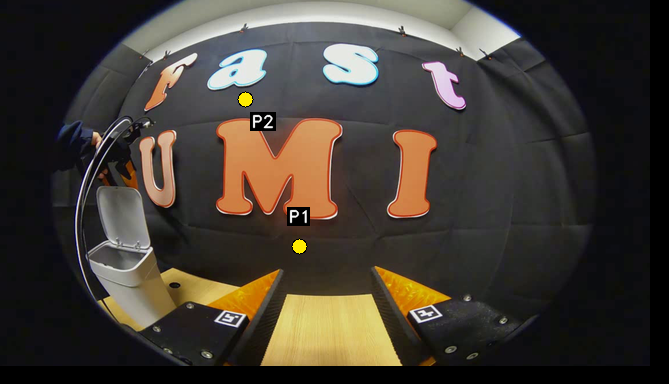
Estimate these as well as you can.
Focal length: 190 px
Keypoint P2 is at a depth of 47 cm.
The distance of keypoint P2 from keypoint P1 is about 53 cm.
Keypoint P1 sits 51 cm from the camera.
